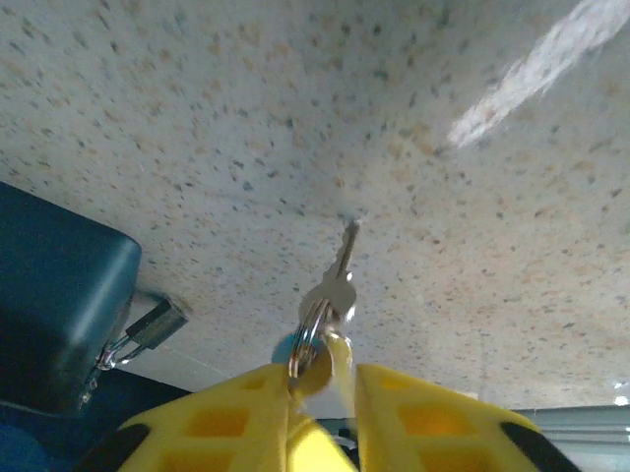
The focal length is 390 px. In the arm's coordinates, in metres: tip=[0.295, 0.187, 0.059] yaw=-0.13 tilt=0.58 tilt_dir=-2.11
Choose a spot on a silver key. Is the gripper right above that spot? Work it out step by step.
Silver key: pixel (340, 277)
Going straight down, the gripper lands at: (361, 220)
Offset right in the image ≈ -0.002 m
Offset up in the image ≈ 0.006 m (measured in the arm's xy plane; from this camera angle, the point appears below the landing spot)
Image right, in the arm's axes = (cos(yaw), sin(yaw)) = (cos(-0.13), sin(-0.13)) = (0.992, -0.130)
Image up, in the arm's axes = (-sin(yaw), cos(yaw)) = (0.130, 0.992)
Move = offset right × image right + offset up × image up = -0.002 × (0.992, -0.130) + 0.006 × (0.130, 0.992) = (-0.001, 0.006) m
Target = tip + move = (0.295, 0.187) + (-0.001, 0.006) = (0.294, 0.193) m
Distance to move = √((-0.001)² + 0.006²) = 0.006 m
Lined up (within 0.02 m)? 0.006 < 0.02, so yes
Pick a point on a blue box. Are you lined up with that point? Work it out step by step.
Blue box: pixel (59, 285)
Going straight down, the gripper lands at: (361, 220)
Offset right in the image ≈ -0.111 m
Offset up in the image ≈ -0.036 m
Image right, in the arm's axes = (cos(yaw), sin(yaw)) = (cos(-0.13), sin(-0.13)) = (0.992, -0.130)
Image up, in the arm's axes = (-sin(yaw), cos(yaw)) = (0.130, 0.992)
Move = offset right × image right + offset up × image up = -0.111 × (0.992, -0.130) + (-0.036) × (0.130, 0.992) = (-0.115, -0.021) m
Target = tip + move = (0.295, 0.187) + (-0.115, -0.021) = (0.180, 0.166) m
Distance to move = √((-0.115)² + (-0.021)²) = 0.117 m
Lined up (within 0.02 m)? 0.117 ≥ 0.02, so no
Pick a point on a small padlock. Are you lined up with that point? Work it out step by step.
Small padlock: pixel (153, 324)
Going straight down, the gripper lands at: (361, 220)
Offset right in the image ≈ -0.109 m
Offset up in the image ≈ -0.111 m
Image right, in the arm's axes = (cos(yaw), sin(yaw)) = (cos(-0.13), sin(-0.13)) = (0.992, -0.130)
Image up, in the arm's axes = (-sin(yaw), cos(yaw)) = (0.130, 0.992)
Move = offset right × image right + offset up × image up = -0.109 × (0.992, -0.130) + (-0.111) × (0.130, 0.992) = (-0.123, -0.096) m
Target = tip + move = (0.295, 0.187) + (-0.123, -0.096) = (0.172, 0.091) m
Distance to move = √((-0.123)² + (-0.096)²) = 0.156 m
Lined up (within 0.02 m)? 0.156 ≥ 0.02, so no
